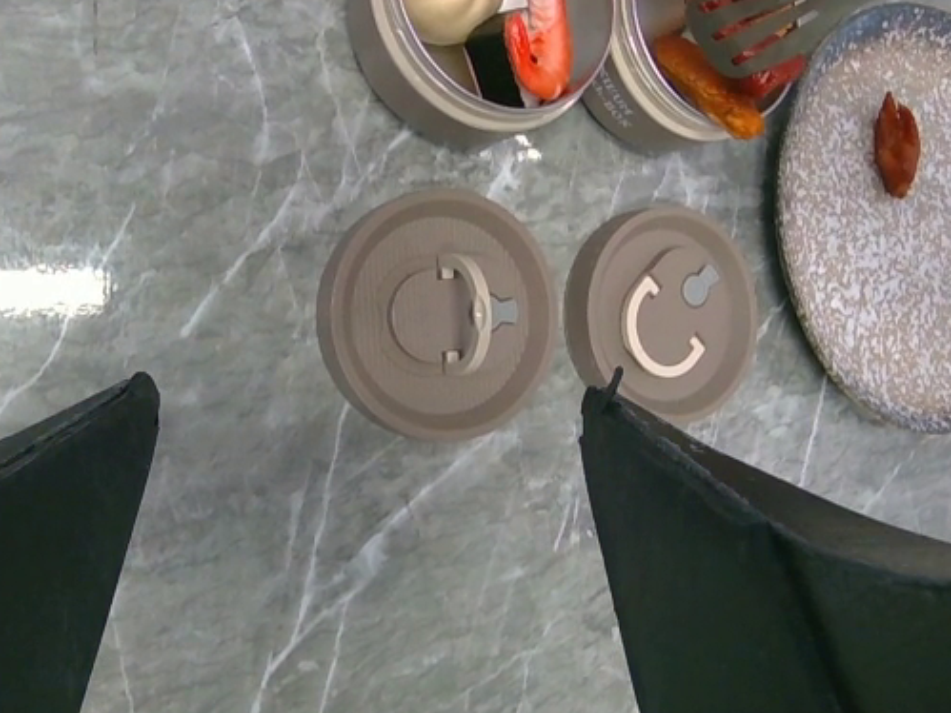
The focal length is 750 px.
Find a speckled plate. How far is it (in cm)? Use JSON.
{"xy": [896, 279], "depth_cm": 47.2}
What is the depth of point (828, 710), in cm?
6.5
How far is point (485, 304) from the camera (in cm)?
31.8
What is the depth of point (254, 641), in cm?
32.0
